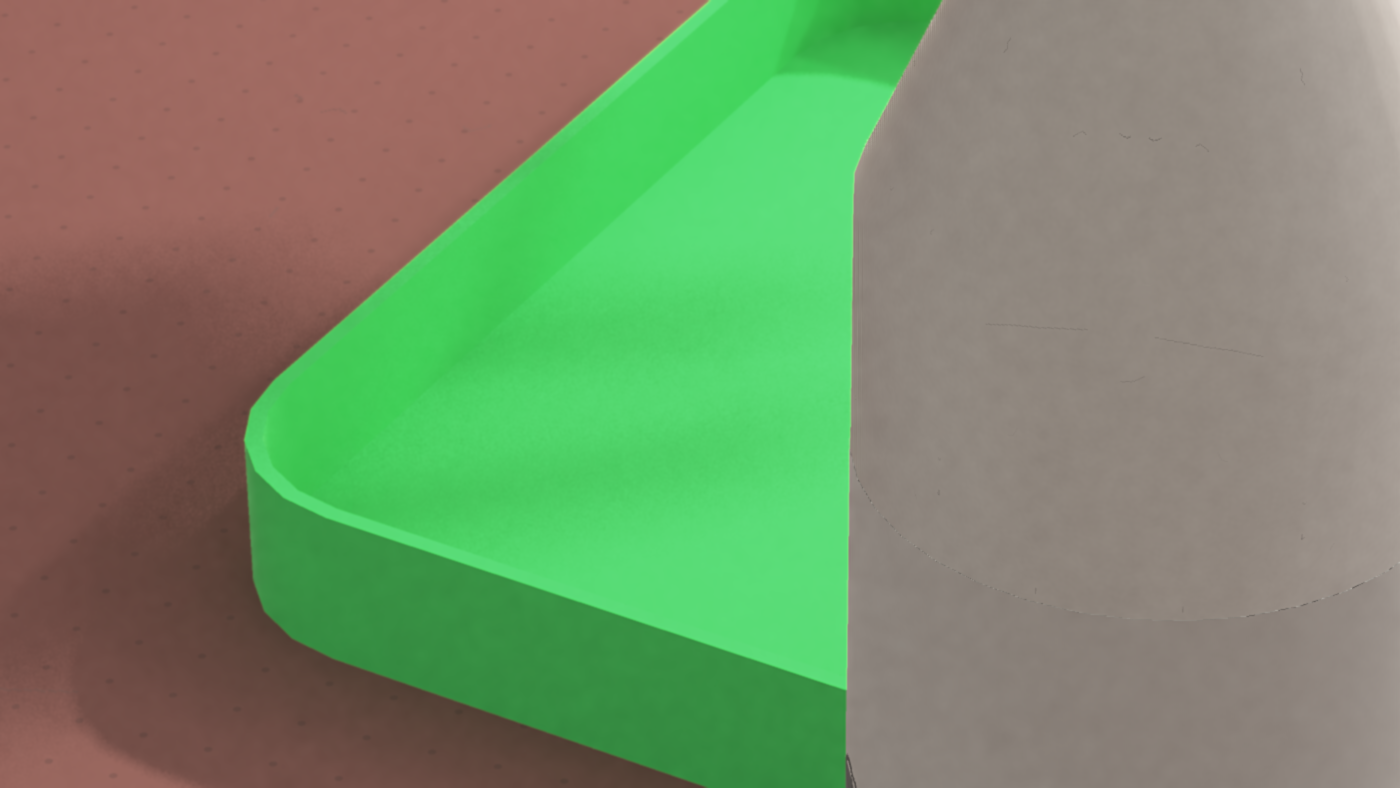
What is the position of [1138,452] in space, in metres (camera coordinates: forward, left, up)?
(0.625, -0.051, -0.007)

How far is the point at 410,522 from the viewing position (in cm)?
91.3

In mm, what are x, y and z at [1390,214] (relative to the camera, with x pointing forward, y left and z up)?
(624, -80, 21)

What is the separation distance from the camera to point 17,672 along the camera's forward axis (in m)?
0.883

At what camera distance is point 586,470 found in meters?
0.926

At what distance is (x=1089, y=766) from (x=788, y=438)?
0.939 ft

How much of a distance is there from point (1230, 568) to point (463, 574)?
247 mm

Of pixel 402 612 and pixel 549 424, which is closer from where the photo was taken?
pixel 402 612

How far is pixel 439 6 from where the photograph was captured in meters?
1.067

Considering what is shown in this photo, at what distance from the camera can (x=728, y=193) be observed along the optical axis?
3.286 ft

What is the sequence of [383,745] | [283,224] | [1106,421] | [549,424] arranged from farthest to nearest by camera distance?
1. [283,224]
2. [549,424]
3. [383,745]
4. [1106,421]

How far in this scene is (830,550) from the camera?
0.906 meters

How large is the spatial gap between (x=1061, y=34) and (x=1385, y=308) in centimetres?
5.0

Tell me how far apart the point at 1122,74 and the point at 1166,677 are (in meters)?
0.076

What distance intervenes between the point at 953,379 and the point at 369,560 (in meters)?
0.253

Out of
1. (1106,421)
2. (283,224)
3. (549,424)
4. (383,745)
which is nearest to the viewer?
(1106,421)

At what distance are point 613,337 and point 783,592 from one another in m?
0.083

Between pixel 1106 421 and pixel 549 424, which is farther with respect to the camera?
pixel 549 424

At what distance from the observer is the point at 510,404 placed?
0.943 meters

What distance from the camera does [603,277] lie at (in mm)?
978

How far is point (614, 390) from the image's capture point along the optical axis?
0.947 metres

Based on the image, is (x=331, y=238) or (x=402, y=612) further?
(x=331, y=238)

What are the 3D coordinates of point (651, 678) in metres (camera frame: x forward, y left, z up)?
(0.851, 0.008, -0.045)
